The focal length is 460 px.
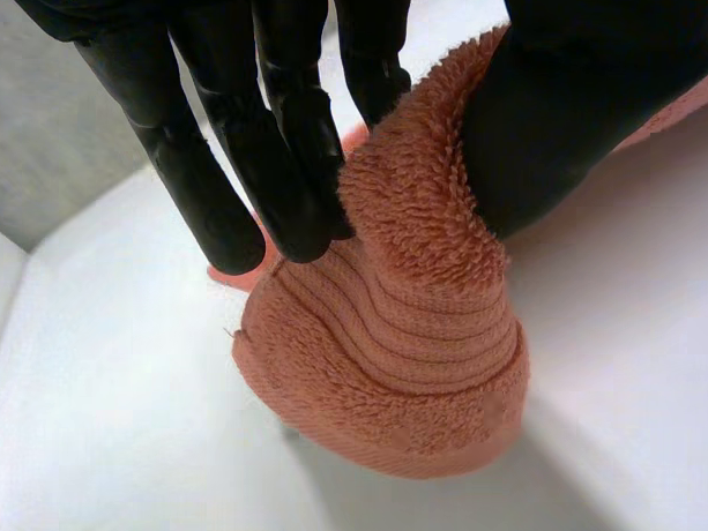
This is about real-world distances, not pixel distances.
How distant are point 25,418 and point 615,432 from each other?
39.1 cm

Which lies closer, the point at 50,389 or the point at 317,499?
the point at 317,499

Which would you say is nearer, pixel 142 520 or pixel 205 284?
pixel 142 520

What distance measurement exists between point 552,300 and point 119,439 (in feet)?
0.846

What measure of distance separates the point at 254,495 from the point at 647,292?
0.644 feet

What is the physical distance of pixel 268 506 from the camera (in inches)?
7.85

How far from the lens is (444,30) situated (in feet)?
1.550

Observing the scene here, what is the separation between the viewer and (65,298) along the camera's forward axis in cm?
46.1

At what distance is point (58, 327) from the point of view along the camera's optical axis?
0.421 meters

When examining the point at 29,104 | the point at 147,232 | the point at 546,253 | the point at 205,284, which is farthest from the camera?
the point at 29,104

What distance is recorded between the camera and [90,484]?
0.258 metres

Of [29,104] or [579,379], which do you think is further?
[29,104]

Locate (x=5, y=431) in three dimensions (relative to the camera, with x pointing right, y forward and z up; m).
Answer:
(-0.266, 0.344, -0.127)

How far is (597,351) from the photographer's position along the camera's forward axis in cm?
18.6

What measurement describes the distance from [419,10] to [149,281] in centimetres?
44.8

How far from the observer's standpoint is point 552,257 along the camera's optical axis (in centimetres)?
22.5

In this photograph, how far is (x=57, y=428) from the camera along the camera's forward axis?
12.25 inches

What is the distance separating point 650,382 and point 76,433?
1.077 feet

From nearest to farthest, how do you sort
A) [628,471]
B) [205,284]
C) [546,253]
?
[628,471], [546,253], [205,284]

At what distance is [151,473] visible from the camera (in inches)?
9.51

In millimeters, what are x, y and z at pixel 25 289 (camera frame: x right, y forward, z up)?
(-393, 540, -28)

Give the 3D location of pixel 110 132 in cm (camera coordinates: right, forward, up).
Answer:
(-33.7, 62.4, 18.5)

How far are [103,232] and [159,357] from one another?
11.93 inches
